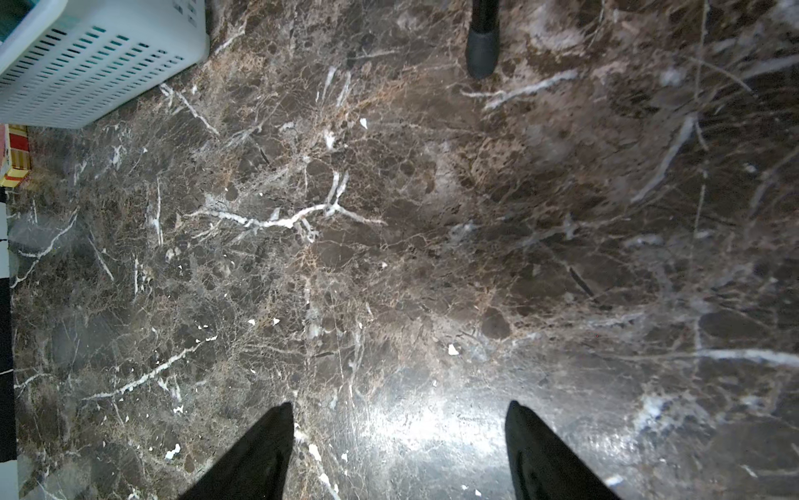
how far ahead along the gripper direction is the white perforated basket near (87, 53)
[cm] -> 21.0 cm
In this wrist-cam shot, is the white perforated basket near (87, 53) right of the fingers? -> nope
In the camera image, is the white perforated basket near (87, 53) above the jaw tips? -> yep
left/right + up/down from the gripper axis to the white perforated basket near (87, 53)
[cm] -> left by 25.5 cm and up by 12.4 cm
